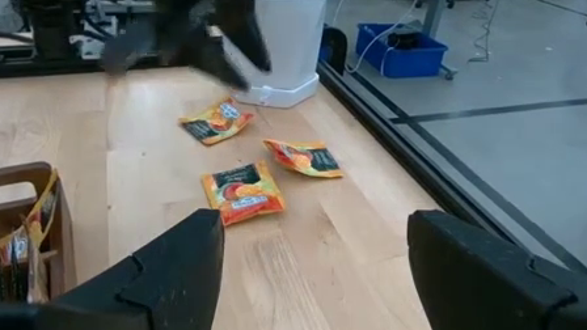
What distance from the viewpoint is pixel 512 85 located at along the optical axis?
287.6 cm

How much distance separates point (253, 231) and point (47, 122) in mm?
291

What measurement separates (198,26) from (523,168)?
2.081m

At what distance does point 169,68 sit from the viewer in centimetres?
62.1

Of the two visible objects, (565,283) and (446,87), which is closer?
(565,283)

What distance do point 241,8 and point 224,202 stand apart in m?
0.169

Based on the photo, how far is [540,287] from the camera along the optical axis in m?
0.066

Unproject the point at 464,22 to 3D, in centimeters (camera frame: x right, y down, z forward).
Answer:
(164.6, -137.3, 406.5)

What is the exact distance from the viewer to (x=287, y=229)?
0.367m

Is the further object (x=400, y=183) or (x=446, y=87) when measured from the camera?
(x=446, y=87)

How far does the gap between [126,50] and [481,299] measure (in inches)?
11.00

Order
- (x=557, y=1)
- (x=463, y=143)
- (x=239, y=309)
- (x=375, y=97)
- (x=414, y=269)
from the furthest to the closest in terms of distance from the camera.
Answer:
(x=557, y=1) → (x=375, y=97) → (x=463, y=143) → (x=239, y=309) → (x=414, y=269)

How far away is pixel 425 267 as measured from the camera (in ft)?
0.316

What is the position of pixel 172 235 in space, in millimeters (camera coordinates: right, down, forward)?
(-24, 14, 84)

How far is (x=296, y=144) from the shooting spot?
47.5 cm

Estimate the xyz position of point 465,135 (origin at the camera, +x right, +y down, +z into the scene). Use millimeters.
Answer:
(906, -157, 2253)

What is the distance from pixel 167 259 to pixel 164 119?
453 mm

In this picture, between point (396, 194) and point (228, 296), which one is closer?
point (228, 296)

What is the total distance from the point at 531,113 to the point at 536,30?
1986 millimetres

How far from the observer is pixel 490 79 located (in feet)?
9.611

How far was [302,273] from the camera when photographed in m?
0.329

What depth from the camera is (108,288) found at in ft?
0.201

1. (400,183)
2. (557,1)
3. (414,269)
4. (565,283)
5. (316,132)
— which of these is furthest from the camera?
(557,1)
